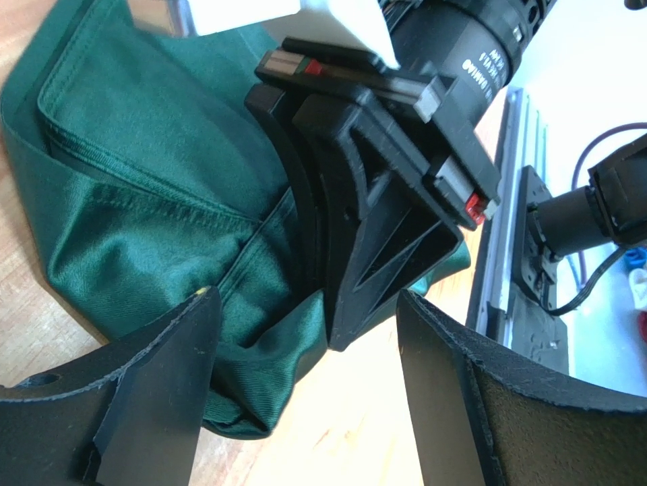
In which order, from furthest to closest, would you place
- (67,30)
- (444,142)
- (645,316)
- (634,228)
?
(645,316) → (634,228) → (67,30) → (444,142)

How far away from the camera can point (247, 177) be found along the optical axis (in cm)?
22.1

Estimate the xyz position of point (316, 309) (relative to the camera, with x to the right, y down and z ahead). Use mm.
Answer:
(-3, 28, 187)

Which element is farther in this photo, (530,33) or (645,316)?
(645,316)

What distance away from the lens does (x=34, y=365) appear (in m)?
0.14

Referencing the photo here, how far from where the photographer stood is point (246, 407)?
0.16 m

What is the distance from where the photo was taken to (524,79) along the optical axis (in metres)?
0.67

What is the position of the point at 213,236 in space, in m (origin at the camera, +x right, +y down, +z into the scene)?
(-0.051, -0.003, 0.199)

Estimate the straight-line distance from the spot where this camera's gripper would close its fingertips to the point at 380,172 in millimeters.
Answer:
52

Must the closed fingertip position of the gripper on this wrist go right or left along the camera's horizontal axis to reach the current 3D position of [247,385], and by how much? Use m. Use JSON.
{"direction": "left", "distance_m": 0.022}

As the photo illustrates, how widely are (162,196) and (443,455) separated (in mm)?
145

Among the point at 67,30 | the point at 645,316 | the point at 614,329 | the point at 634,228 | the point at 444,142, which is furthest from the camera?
the point at 645,316

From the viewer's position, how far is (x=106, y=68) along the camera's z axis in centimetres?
18.6

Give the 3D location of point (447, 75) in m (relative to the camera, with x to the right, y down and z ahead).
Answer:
(0.042, -0.057, 0.151)

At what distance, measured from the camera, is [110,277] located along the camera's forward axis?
0.519 feet

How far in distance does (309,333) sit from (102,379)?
107 mm

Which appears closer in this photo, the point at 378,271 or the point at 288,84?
the point at 288,84

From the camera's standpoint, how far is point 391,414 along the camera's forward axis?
244 millimetres

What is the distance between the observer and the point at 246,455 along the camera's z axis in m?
0.18

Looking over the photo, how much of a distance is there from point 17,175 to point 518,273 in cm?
39.2

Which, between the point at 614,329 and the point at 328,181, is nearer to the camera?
the point at 328,181

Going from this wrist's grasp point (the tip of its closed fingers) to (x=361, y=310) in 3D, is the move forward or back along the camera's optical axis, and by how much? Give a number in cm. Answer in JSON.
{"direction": "forward", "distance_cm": 5.3}

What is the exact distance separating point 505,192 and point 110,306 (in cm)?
44.4

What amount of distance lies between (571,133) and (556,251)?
34.8 cm

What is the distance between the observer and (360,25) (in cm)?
12.3

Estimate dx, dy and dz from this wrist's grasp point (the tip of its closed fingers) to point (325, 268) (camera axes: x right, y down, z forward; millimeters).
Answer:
(6, -9, 42)

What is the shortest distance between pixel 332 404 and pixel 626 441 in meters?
0.18
